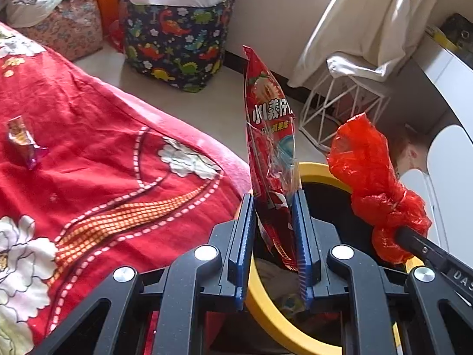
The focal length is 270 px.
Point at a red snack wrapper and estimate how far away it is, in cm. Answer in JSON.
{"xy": [268, 123], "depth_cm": 11.7}
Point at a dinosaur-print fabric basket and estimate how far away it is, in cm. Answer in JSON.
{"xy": [176, 37], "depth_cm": 99.3}
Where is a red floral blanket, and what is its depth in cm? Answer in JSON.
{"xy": [76, 176], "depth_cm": 22.5}
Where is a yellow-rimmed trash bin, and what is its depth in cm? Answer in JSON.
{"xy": [271, 314], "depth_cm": 19.2}
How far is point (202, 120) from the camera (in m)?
1.13
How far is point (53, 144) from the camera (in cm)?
23.4
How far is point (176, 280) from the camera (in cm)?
6.4
